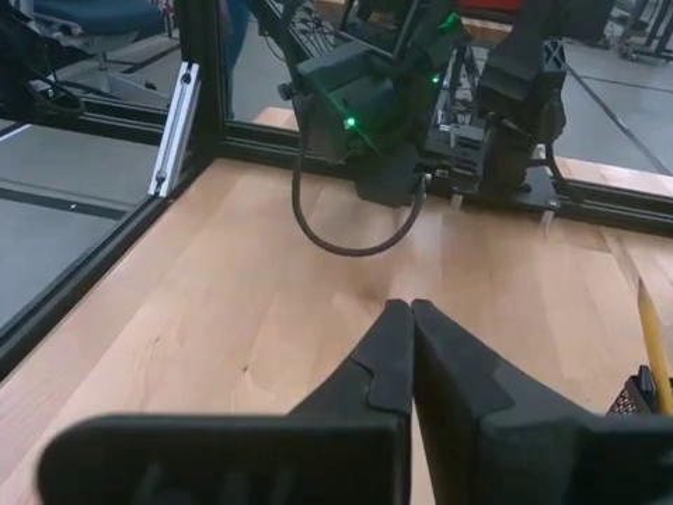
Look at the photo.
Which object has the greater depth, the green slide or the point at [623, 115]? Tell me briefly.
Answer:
I can't answer that: there isn't a green slide in the photo.
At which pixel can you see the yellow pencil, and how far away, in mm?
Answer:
[651, 334], 210 millimetres
